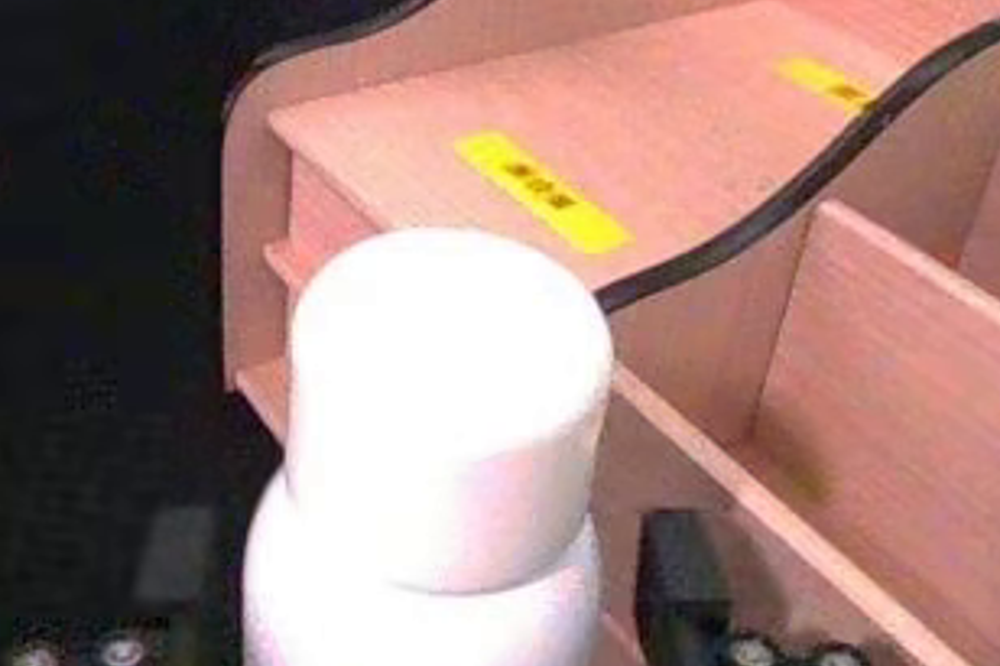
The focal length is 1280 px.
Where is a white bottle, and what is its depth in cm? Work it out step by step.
Pixel: (423, 553)
Opposite edges: (250, 529), (597, 548)
Size in pixels = sqrt((597 - 250)^2 + (548 - 529)^2) = 348 px
Physical size ≈ 4.0 cm
Distance = focal length * physical size / size in pixels = 1280 * 4.0 / 348 = 14.7 cm
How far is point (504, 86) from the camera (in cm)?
31.9
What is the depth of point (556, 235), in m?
0.264
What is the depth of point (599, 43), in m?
0.347
